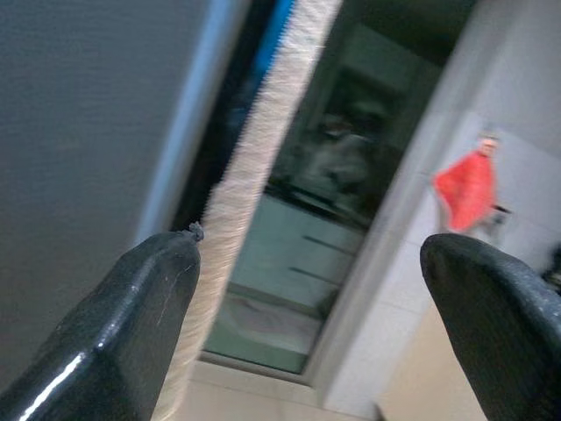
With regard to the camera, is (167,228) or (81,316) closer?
(81,316)

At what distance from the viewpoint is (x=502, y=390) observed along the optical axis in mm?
68

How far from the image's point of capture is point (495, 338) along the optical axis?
0.226ft

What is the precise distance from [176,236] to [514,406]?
7.7 cm

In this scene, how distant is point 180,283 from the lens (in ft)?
0.27

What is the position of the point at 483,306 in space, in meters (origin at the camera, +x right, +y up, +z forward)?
(0.041, -0.020, 0.072)

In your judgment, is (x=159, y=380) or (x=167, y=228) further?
(x=167, y=228)

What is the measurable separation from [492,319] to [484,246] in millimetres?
17

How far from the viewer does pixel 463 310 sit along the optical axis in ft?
0.27

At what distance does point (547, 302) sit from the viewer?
0.06 metres

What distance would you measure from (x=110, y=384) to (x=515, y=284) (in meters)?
0.07

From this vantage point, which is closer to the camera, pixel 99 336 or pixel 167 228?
pixel 99 336

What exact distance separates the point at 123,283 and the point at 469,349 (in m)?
0.07

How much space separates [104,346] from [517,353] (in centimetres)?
7.1

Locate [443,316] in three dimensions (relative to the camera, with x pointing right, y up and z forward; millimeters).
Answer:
(41, -27, 91)

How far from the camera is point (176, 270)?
0.08 meters

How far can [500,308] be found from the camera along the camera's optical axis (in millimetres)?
67

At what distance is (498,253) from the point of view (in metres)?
0.08

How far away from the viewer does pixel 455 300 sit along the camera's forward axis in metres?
0.08

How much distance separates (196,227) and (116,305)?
7.2cm

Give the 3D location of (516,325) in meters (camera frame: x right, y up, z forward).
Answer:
(0.041, -0.020, 0.063)
